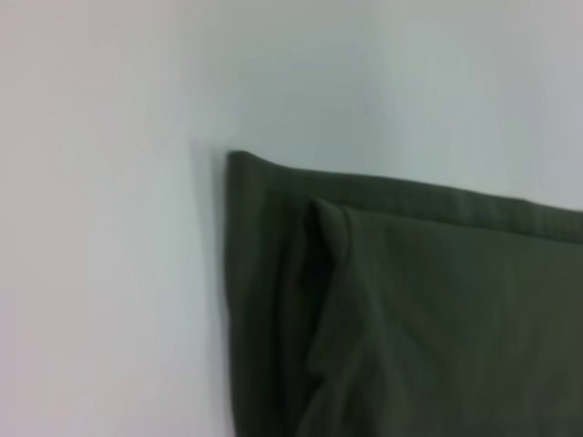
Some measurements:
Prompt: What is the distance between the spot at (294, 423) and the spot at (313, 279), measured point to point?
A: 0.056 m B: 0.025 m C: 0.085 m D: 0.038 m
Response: A

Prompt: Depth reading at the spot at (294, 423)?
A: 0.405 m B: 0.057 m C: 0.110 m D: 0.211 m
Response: D

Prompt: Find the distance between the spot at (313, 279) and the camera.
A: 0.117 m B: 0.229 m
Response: B

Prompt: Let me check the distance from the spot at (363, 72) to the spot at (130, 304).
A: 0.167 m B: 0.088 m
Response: A

